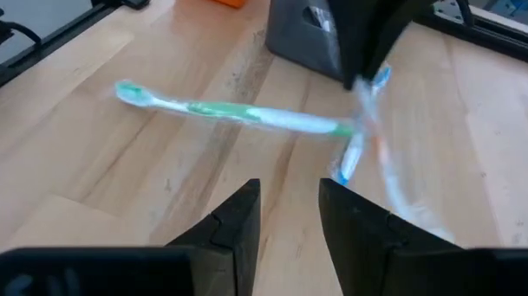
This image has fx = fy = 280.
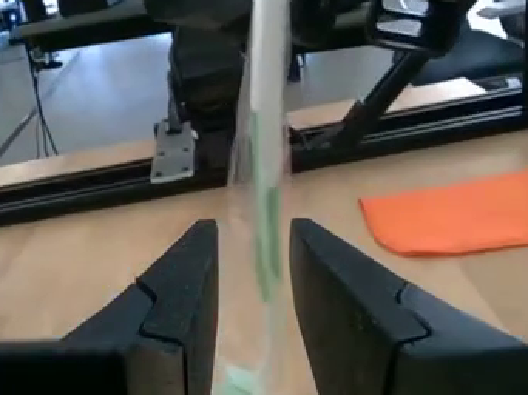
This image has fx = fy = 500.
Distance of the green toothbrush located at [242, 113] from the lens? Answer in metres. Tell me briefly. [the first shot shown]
I'd say 0.243m.
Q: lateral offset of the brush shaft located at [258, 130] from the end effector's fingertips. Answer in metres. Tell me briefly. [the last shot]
Just about 0.004m right.
